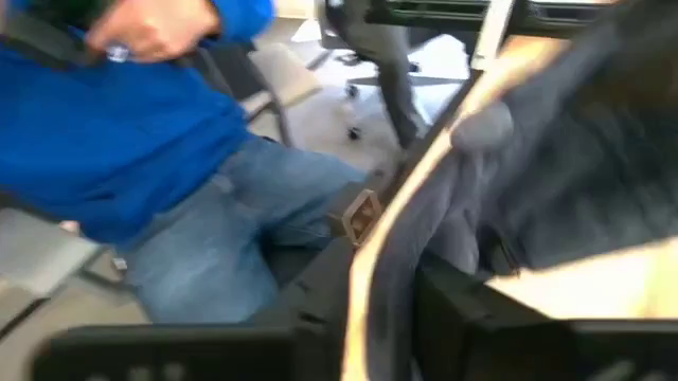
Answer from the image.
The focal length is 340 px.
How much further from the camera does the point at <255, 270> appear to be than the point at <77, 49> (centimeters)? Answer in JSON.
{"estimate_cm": 14.9}
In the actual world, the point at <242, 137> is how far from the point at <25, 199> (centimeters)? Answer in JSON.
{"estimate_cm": 38.8}
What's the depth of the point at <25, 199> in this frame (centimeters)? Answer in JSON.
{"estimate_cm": 57.7}
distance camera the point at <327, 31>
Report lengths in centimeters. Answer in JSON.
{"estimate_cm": 144.7}
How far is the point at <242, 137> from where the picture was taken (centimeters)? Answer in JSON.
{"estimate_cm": 75.8}
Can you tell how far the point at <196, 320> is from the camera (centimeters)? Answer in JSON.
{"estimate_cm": 54.3}
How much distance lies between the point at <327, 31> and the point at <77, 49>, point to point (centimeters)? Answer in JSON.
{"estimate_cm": 113.0}
